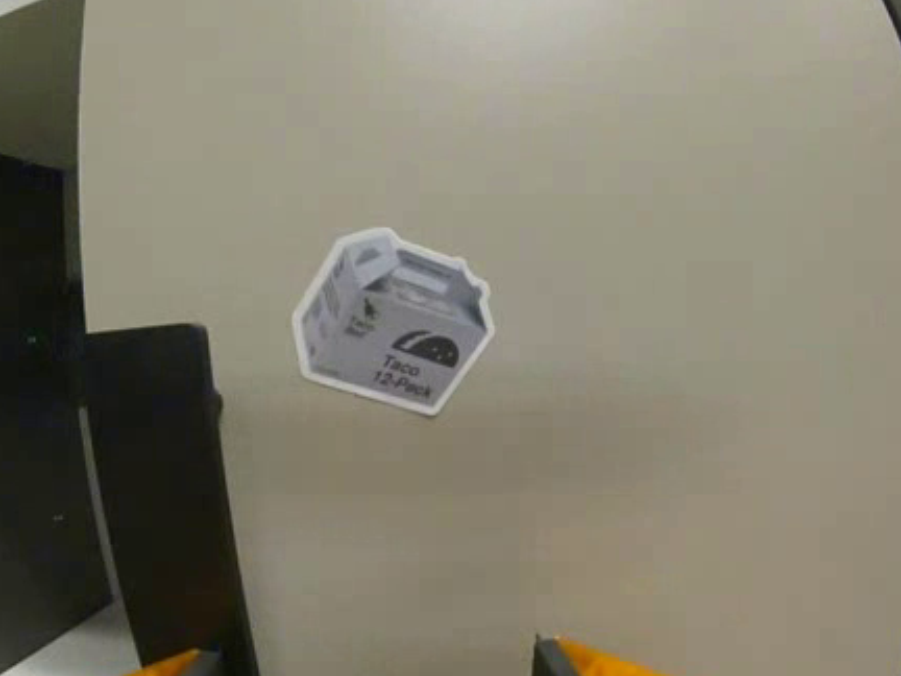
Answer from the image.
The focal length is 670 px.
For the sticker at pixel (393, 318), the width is 1.7 in.
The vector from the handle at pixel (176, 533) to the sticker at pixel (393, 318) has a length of 2.9 in.
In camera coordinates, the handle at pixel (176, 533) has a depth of 5.3 in.
